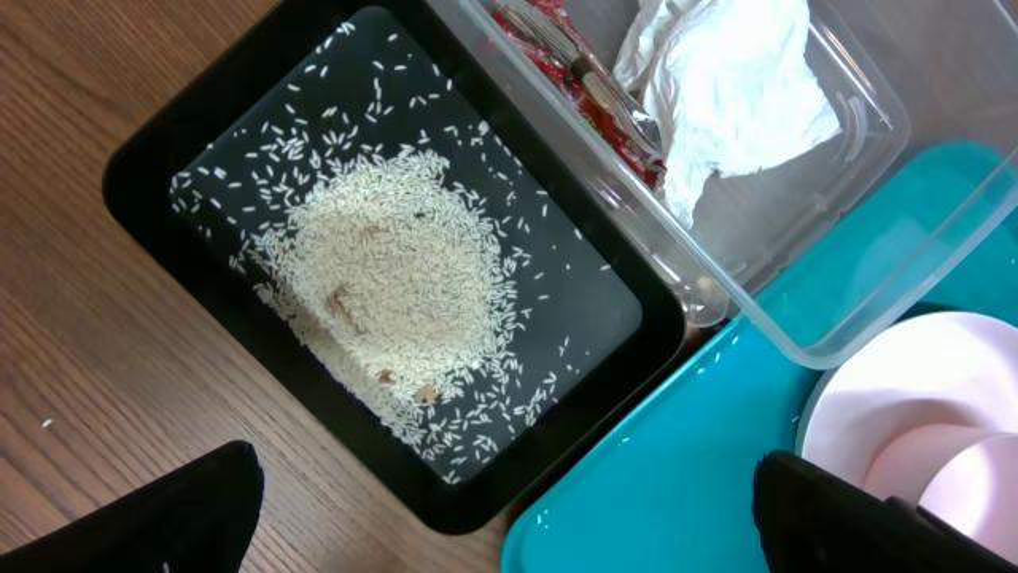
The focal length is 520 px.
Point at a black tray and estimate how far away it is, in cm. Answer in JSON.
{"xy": [199, 118], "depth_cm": 27.2}
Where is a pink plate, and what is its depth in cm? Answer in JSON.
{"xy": [931, 374], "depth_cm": 33.6}
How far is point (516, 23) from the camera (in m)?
0.281
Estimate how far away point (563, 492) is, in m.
0.330
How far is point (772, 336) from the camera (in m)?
0.226
